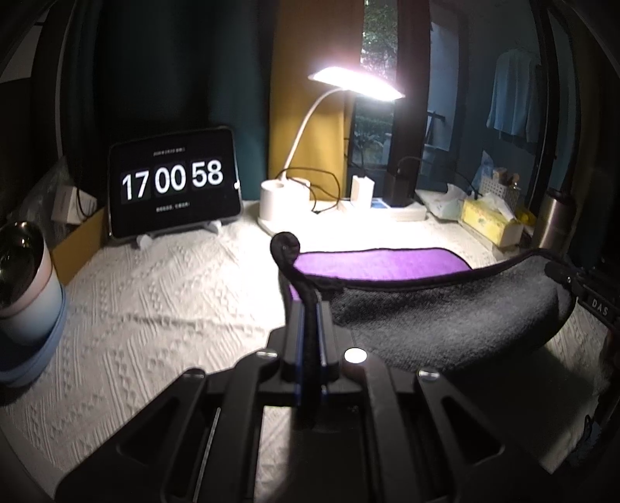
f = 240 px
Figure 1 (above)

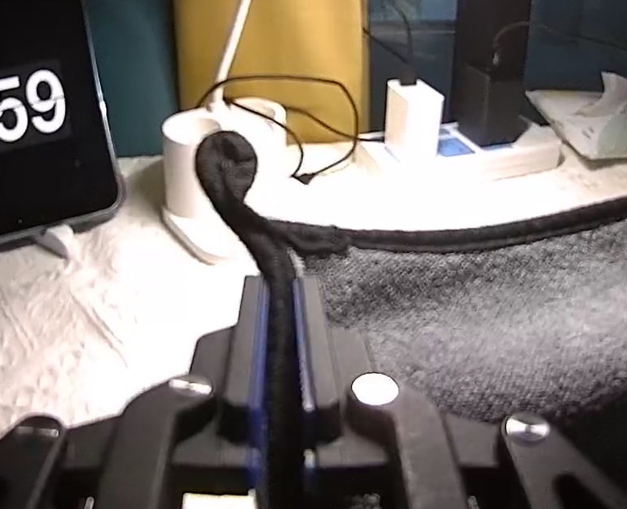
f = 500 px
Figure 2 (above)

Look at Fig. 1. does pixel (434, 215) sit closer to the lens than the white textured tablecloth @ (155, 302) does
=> No
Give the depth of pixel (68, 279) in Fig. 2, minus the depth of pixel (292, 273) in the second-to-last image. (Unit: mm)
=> 143 millimetres
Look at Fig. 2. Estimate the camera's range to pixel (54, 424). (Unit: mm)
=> 71 millimetres
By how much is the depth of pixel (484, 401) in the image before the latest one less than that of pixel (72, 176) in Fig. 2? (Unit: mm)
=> 208 millimetres
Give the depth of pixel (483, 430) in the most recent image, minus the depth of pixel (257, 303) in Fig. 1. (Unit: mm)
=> -170 millimetres
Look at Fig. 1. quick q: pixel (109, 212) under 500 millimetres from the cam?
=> Yes
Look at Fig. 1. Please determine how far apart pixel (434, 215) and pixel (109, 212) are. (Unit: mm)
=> 624 millimetres
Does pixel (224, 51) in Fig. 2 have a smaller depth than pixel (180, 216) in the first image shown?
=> Yes
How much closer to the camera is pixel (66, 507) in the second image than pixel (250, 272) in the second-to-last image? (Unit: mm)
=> 226 millimetres
